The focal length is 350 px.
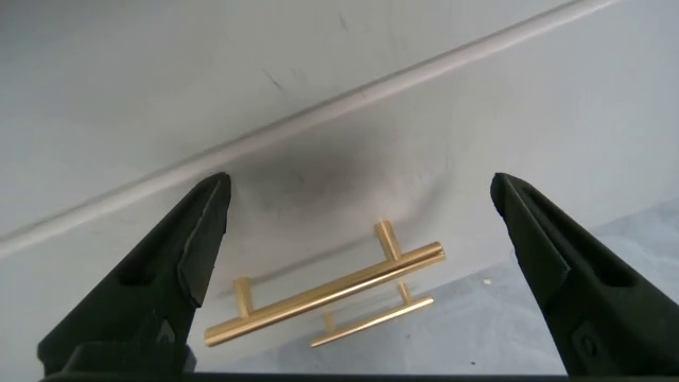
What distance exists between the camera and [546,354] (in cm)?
49.1

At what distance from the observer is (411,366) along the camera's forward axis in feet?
1.712
